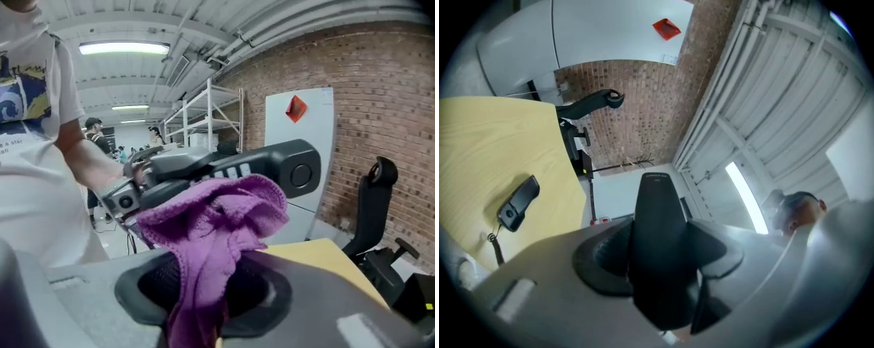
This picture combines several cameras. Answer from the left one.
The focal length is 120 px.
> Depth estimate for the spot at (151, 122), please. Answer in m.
5.060
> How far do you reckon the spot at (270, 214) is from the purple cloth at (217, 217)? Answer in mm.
40
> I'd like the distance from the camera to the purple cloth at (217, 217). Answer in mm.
84
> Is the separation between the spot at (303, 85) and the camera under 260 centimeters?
Yes.
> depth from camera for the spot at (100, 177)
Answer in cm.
17.2
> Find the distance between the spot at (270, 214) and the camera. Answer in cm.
8.8
